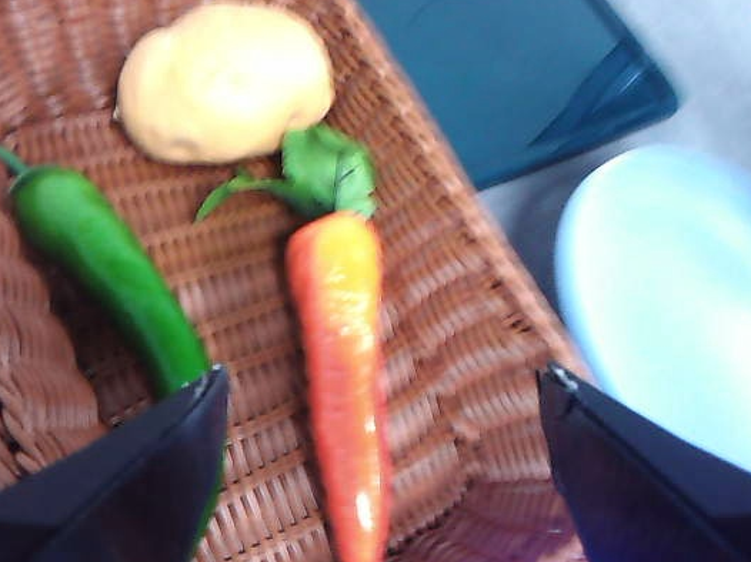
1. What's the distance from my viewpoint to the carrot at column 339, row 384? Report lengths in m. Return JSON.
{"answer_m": 0.25}
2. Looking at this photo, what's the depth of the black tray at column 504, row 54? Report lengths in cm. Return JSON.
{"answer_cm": 44}
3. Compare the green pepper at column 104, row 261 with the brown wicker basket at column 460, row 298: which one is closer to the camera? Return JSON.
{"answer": "green pepper"}
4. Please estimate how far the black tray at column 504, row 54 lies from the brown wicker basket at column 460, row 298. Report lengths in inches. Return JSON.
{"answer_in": 9}
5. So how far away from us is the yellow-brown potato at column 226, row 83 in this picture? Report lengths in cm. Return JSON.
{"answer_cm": 26}
